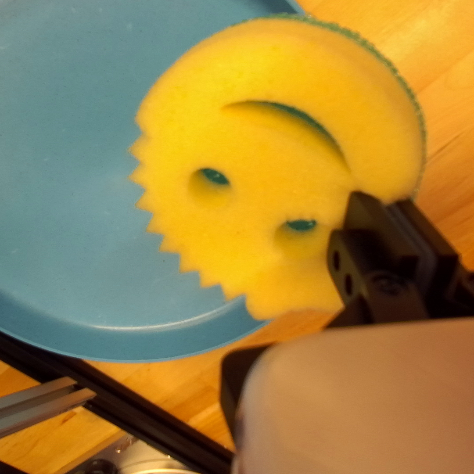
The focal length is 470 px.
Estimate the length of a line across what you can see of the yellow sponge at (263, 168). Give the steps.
Actual size ≈ 9.1 cm
Edges: (198, 272), (347, 36)
Size in the image = √((347 − 198)² + (272 − 36)²) = 279 px
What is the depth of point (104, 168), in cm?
25.9
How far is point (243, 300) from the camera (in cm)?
30.3
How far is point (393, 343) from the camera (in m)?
0.075
